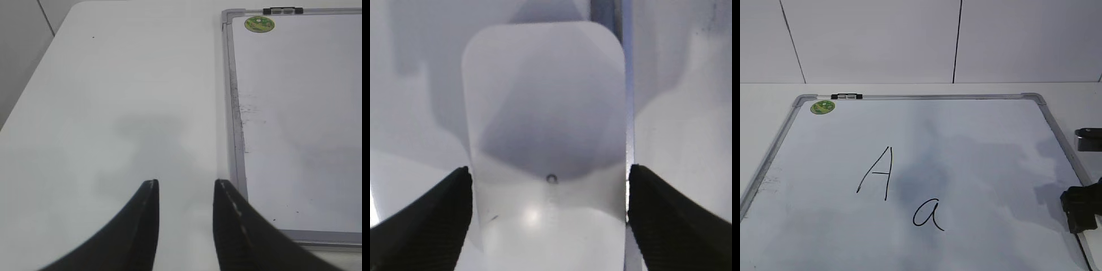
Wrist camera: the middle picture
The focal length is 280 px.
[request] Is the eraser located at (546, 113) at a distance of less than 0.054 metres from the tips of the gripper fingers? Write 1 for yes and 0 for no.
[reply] 1
